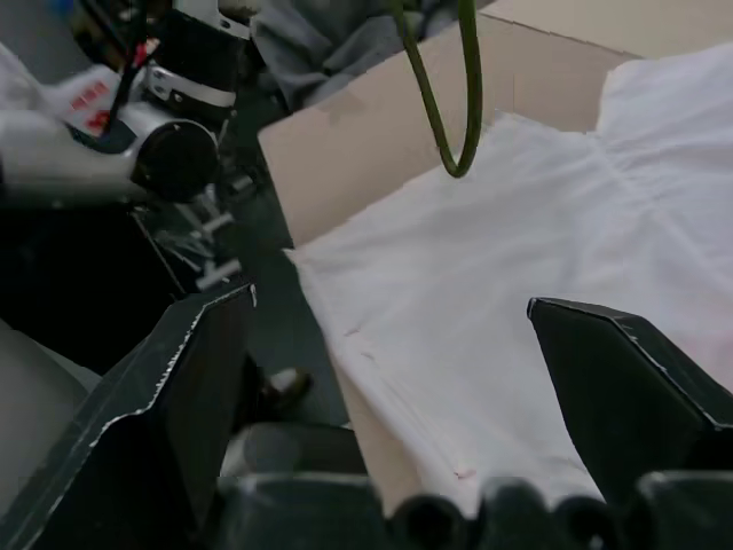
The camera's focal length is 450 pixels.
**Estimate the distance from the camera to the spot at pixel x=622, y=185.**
336 millimetres.

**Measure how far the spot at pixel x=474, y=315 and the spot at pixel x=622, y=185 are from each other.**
156 millimetres.

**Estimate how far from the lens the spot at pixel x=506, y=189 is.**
388 millimetres.

